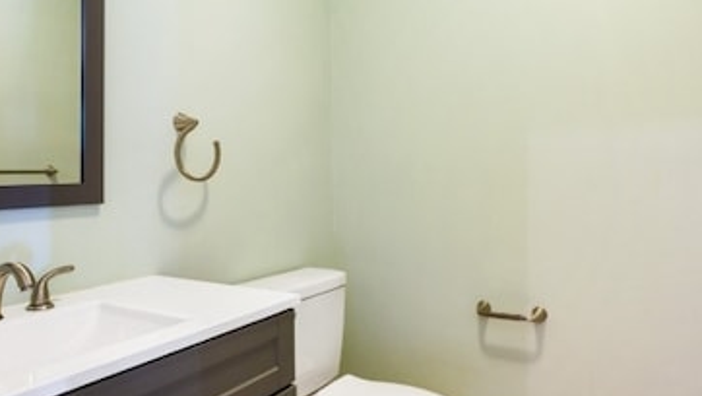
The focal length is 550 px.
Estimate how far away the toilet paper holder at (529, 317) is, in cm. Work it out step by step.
Endpoints: (475, 308), (548, 316)
True span ≈ 24.7 cm
Span in pixels = sqrt((548 - 475)^2 + (316 - 308)^2) = 73 px
Distance from the camera = focal length * true span / span in pixels = 550 * 24.7 / 73 = 186.1 cm
